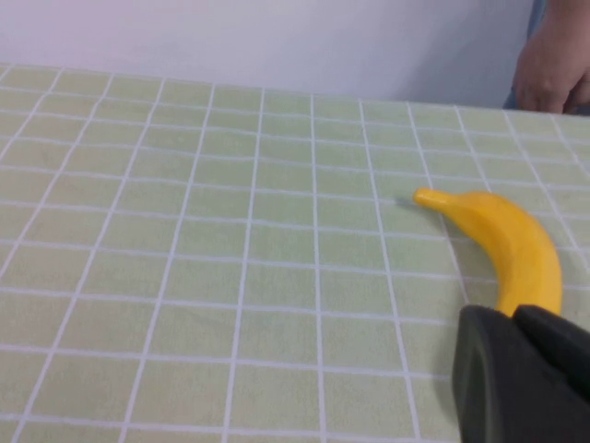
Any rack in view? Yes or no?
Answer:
no
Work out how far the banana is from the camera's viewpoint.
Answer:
about 36.4 centimeters
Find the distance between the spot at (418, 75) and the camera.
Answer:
about 82.1 centimeters
